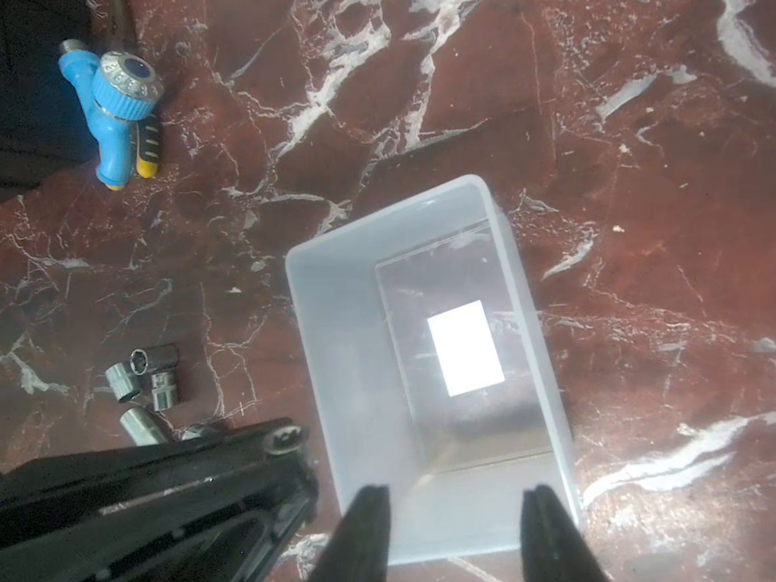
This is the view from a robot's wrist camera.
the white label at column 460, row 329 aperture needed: 0.035 m
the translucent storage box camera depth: 0.275 m
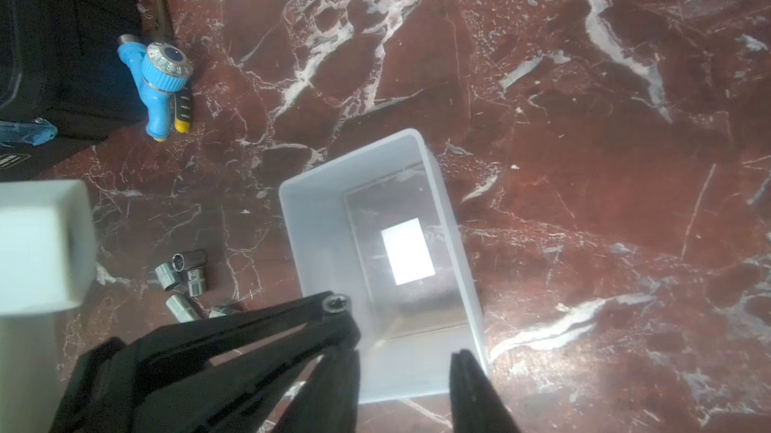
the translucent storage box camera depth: 0.270 m
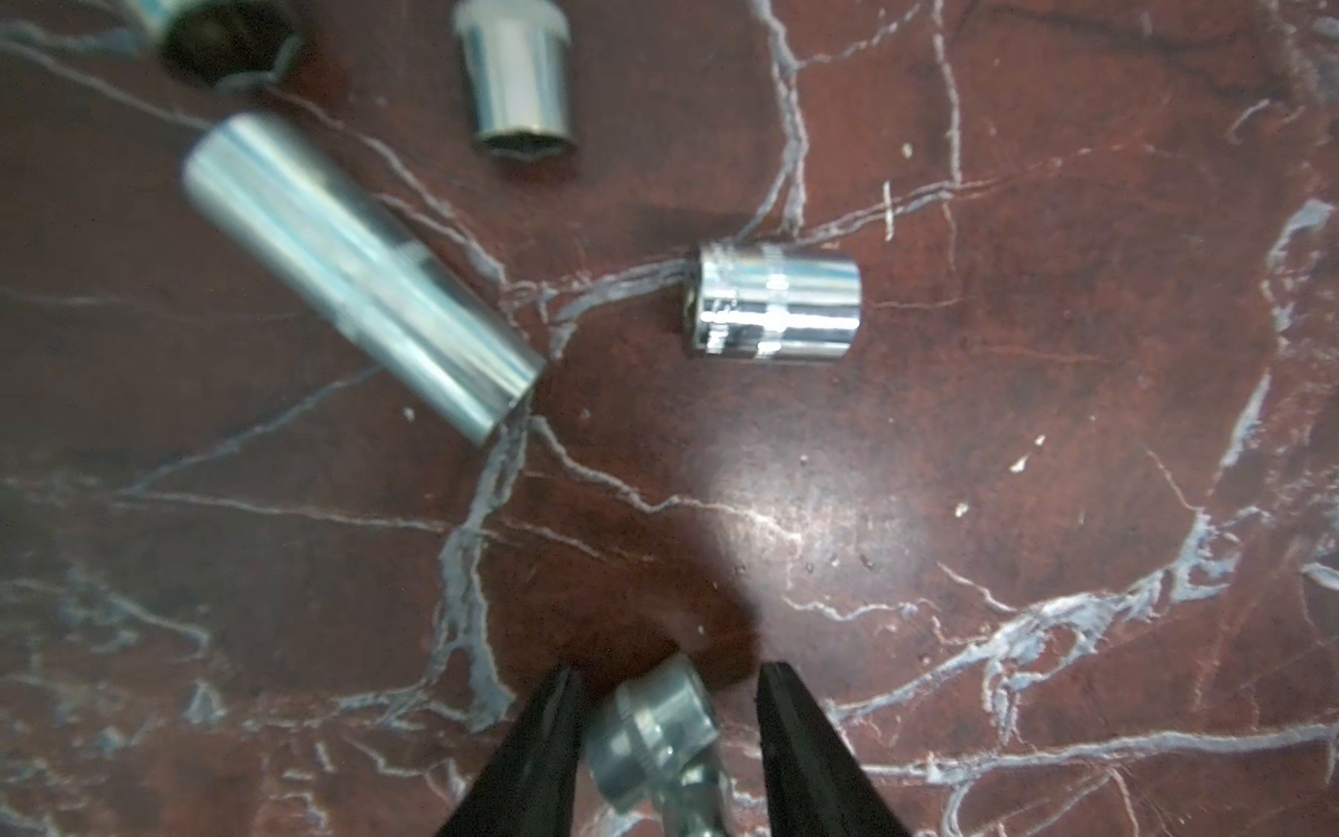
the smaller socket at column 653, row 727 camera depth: 0.086 m
